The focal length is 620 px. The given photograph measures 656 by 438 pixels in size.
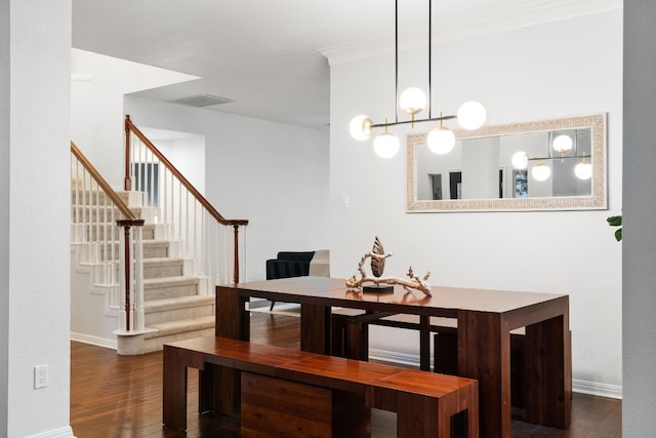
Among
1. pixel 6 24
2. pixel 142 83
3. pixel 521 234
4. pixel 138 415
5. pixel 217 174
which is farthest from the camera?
pixel 217 174

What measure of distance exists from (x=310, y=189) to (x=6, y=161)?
7.04 meters

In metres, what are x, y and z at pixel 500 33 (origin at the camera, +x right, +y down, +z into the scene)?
(1.24, -1.33, 4.46)

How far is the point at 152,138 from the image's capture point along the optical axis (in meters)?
8.55

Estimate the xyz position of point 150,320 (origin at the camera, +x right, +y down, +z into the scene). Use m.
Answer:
(-1.68, 0.96, 5.89)

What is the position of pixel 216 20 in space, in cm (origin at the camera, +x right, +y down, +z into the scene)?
(-81, -145, 453)

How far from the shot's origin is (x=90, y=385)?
14.5 feet

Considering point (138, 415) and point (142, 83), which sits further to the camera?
point (142, 83)

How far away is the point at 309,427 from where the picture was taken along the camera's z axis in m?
2.90

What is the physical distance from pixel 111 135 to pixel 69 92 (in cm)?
437

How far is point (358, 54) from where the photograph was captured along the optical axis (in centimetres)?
520

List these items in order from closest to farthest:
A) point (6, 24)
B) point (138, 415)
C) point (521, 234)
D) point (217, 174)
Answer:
1. point (6, 24)
2. point (138, 415)
3. point (521, 234)
4. point (217, 174)

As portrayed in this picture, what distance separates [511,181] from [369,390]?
235 cm

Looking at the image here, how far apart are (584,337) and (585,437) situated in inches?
39.8

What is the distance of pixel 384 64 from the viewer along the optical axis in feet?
16.7

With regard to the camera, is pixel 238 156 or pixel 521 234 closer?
pixel 521 234

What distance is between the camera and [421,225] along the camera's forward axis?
16.0 feet

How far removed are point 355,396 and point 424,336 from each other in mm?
1050

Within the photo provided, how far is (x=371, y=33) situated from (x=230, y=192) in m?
4.23

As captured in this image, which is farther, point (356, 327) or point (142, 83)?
point (142, 83)

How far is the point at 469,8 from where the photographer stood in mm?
4309

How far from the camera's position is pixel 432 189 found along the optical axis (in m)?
4.82

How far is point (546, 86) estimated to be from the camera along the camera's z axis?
4.28 metres
